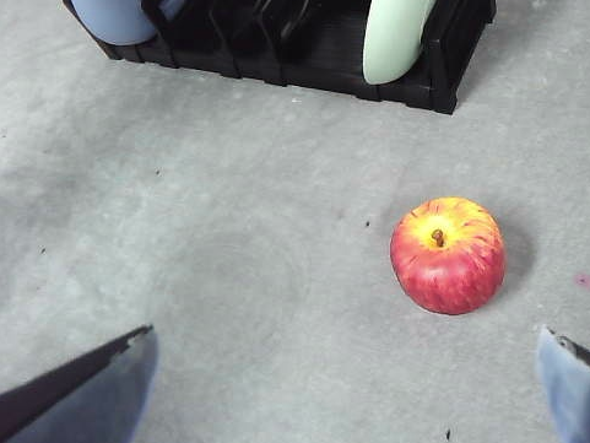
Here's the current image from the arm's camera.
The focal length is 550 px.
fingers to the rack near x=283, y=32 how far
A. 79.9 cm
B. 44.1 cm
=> B.
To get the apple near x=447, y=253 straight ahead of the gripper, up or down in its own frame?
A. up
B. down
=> B.
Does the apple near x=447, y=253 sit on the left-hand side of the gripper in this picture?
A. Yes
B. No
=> B.
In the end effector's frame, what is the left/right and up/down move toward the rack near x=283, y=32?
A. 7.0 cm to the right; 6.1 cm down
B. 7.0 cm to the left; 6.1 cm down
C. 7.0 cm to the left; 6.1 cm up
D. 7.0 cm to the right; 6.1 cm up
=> C.
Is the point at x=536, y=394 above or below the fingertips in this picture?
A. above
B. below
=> B.
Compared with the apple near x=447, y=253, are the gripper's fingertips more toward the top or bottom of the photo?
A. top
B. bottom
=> B.
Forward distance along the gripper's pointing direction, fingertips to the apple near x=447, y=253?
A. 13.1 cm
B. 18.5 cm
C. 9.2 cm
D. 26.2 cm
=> B.
